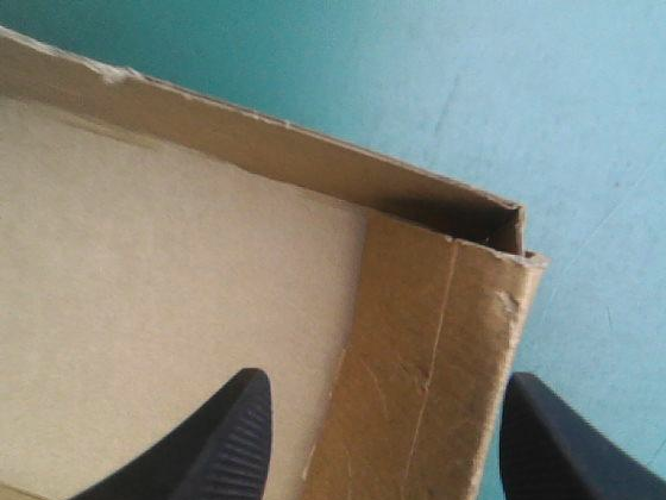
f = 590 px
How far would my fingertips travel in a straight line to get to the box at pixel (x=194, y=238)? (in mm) 168
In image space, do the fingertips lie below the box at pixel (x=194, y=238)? yes
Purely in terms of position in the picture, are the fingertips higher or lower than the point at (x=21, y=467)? higher
